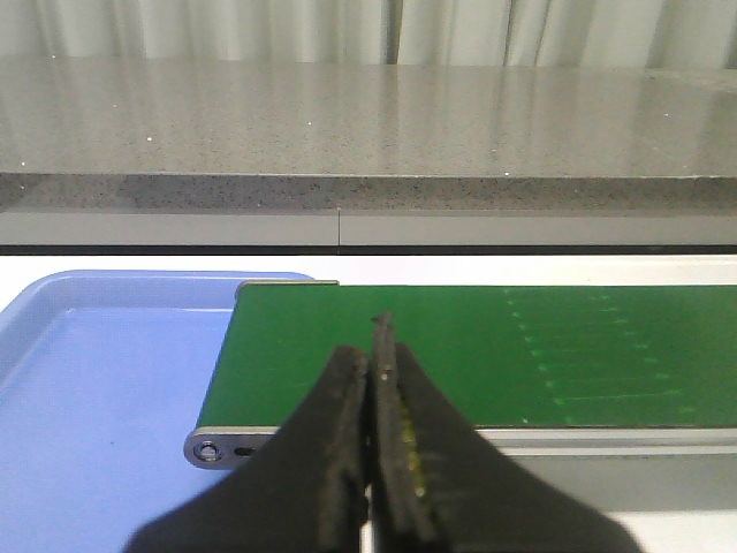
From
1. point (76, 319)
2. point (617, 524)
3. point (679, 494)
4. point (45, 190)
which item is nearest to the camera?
point (617, 524)

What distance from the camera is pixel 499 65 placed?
1.080 meters

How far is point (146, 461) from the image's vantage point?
371mm

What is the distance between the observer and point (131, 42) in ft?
3.474

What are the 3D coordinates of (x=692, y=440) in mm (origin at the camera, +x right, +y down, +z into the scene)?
(185, 108, 326)

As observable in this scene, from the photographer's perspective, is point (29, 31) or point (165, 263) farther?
point (29, 31)

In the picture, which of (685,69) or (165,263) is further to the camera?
(685,69)

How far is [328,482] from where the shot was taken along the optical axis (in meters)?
0.071

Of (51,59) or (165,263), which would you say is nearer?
(165,263)

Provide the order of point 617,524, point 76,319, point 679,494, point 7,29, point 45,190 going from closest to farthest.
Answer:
1. point 617,524
2. point 679,494
3. point 76,319
4. point 45,190
5. point 7,29

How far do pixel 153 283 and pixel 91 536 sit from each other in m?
0.238

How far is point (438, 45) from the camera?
3.590ft

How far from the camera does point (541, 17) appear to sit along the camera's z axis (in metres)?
1.047

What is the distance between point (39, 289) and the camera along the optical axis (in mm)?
494

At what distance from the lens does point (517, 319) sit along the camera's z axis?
0.411 m

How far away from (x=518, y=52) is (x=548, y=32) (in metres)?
0.061

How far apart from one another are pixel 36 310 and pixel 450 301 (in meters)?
0.351

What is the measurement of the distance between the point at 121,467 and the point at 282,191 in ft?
0.999

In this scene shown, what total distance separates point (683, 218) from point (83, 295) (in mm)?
611

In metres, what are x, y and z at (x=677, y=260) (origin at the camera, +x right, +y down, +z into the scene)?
(0.334, 0.011, 0.617)

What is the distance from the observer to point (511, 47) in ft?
3.526

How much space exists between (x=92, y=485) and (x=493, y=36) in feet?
3.198

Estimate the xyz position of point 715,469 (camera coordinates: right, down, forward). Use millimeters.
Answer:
(229, 144, 376)
